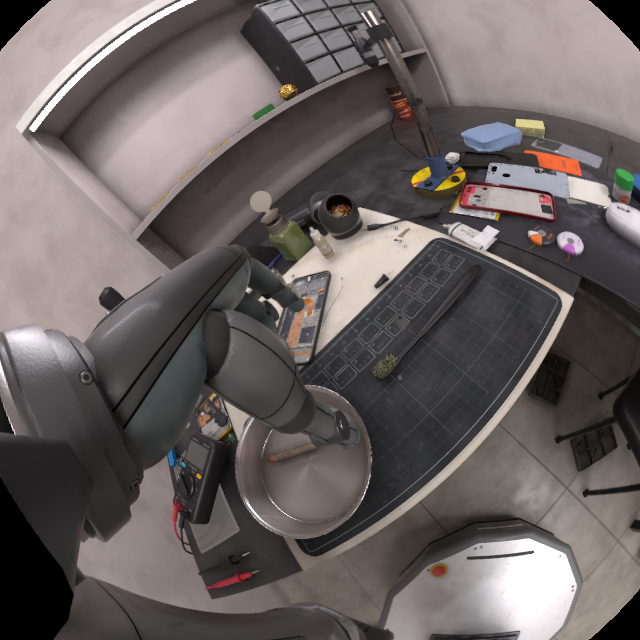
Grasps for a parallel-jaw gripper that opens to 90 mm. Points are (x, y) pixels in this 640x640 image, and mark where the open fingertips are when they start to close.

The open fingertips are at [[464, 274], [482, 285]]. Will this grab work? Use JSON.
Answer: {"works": false, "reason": "off_balance"}

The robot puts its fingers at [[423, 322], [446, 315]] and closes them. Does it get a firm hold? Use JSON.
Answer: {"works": false, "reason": "slips"}

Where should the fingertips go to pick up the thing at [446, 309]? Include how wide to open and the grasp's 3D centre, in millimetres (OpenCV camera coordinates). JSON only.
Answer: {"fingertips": [[426, 312], [443, 325]], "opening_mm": 27, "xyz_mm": [123, -1, 251]}

